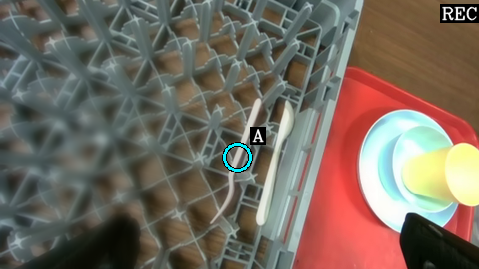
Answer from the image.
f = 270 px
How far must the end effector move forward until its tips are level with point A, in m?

Looks like 0.211 meters.

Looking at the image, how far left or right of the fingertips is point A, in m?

Looks like 0.039 meters left.

